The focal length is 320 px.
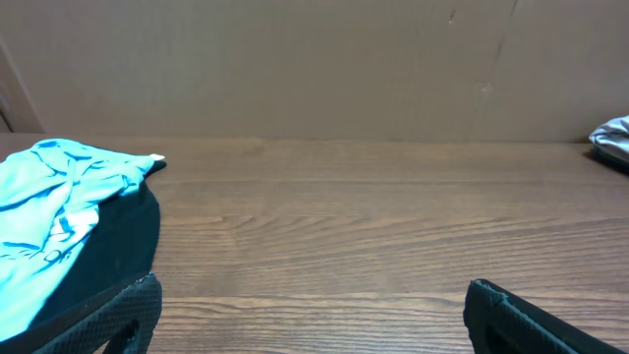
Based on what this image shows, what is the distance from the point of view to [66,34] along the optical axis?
49.5 centimetres

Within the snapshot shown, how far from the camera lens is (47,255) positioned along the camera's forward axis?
0.309m

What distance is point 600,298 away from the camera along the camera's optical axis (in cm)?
31.2

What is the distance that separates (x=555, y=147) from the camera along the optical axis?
639 millimetres

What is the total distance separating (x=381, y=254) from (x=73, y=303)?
29.3 centimetres

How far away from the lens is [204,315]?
277 millimetres

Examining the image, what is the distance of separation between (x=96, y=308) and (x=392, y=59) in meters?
0.556

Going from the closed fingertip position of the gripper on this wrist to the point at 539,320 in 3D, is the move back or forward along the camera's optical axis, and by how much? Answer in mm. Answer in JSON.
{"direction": "back", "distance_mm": 28}

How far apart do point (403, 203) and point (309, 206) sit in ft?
0.430

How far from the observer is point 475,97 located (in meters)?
0.593

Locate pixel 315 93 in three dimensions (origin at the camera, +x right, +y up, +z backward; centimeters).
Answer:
(0.1, 15.0, -57.2)

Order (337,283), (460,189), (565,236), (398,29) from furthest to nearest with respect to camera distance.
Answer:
(398,29), (460,189), (565,236), (337,283)

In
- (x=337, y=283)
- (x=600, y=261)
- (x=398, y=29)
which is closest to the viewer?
(x=337, y=283)

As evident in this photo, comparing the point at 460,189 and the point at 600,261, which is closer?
the point at 600,261

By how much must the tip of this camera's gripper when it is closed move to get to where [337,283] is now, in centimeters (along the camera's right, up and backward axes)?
(2.3, -7.1, -21.9)

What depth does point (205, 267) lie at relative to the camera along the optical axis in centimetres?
32.4

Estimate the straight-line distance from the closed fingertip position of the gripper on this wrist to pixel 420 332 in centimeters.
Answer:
22.1

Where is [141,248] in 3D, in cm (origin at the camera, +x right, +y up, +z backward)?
(-18.5, -7.5, -33.7)

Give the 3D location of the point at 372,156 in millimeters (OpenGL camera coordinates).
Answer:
(101, 37, -565)

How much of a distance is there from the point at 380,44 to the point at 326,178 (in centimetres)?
24.2

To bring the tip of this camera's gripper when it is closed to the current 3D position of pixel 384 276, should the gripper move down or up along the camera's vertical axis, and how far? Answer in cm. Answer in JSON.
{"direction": "down", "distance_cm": 6.7}

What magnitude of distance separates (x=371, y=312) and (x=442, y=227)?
16.6cm

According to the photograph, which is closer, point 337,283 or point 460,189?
point 337,283

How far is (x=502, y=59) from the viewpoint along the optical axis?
55.5cm

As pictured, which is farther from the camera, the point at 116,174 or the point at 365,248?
the point at 116,174

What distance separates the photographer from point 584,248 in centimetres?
37.5

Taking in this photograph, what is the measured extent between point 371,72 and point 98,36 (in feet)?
1.457
